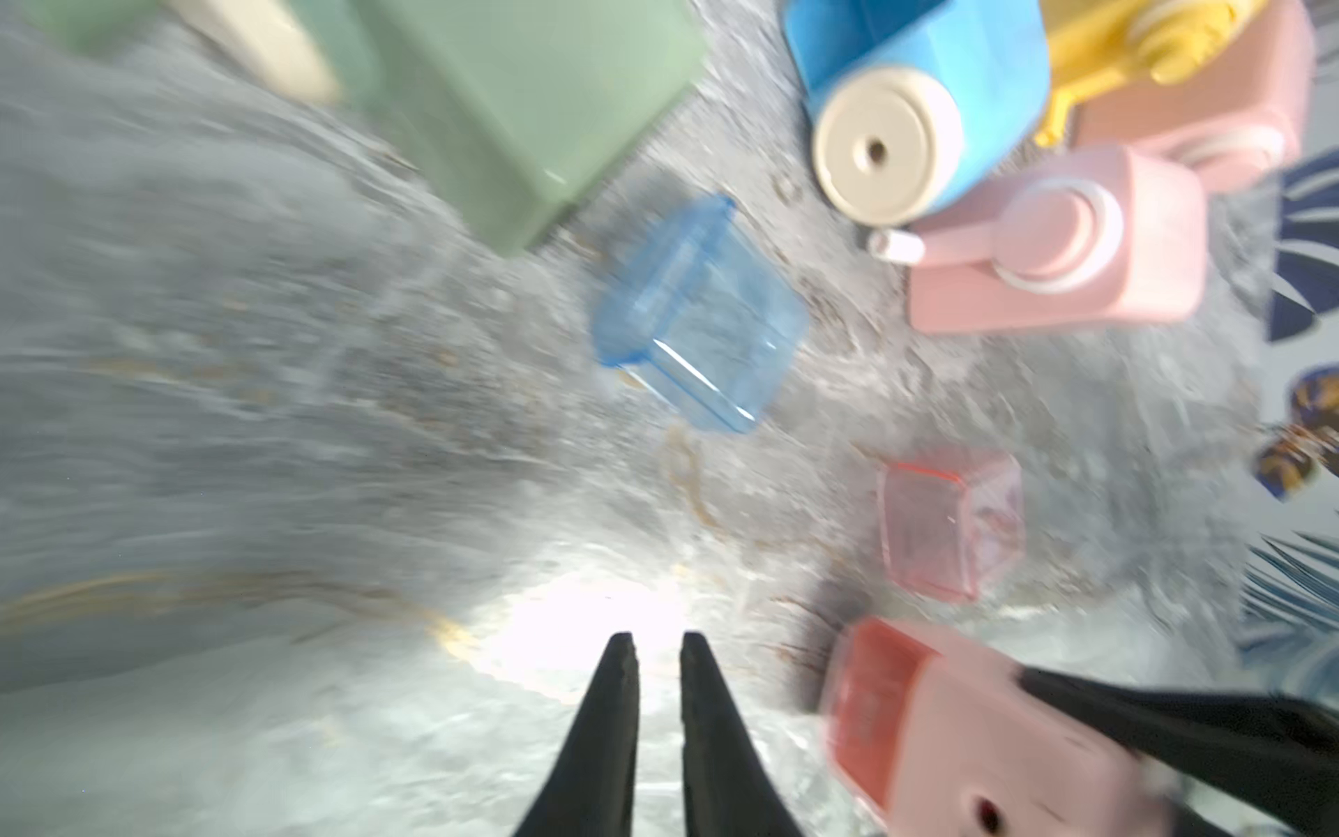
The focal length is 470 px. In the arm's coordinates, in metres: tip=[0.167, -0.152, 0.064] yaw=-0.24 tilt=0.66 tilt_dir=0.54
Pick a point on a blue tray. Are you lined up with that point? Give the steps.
Blue tray: at (699, 319)
Where the gripper would land, going straight down: (569, 566)
Offset right in the picture ≈ 0.030 m
Offset up in the picture ≈ 0.070 m
Picture right, in the arm's axes = (cos(yaw), sin(yaw)) = (cos(-0.24), sin(-0.24)) = (0.971, -0.238)
Picture up, in the arm's axes = (-sin(yaw), cos(yaw)) = (0.238, 0.971)
Move = offset right * picture right + offset up * picture up = 0.030 * (0.971, -0.238) + 0.070 * (0.238, 0.971) = (0.046, 0.061) m
Target = tip + move = (0.167, -0.152) + (0.046, 0.061) = (0.213, -0.091) m
Distance to move = sqrt(0.046^2 + 0.061^2) = 0.076 m
Lined up (within 0.02 m)? 0.076 >= 0.02, so no
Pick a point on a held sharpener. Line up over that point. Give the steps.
Held sharpener: at (978, 741)
Where the gripper would land, going straight down: (569, 566)
Offset right in the picture ≈ 0.103 m
Offset up in the picture ≈ -0.047 m
Picture right, in the arm's axes = (cos(yaw), sin(yaw)) = (cos(-0.24), sin(-0.24)) = (0.971, -0.238)
Picture up, in the arm's axes = (-sin(yaw), cos(yaw)) = (0.238, 0.971)
Move = offset right * picture right + offset up * picture up = 0.103 * (0.971, -0.238) + (-0.047) * (0.238, 0.971) = (0.089, -0.070) m
Target = tip + move = (0.167, -0.152) + (0.089, -0.070) = (0.256, -0.222) m
Distance to move = sqrt(0.089^2 + (-0.070)^2) = 0.113 m
Already lined up (within 0.02 m)? 0.113 >= 0.02, so no
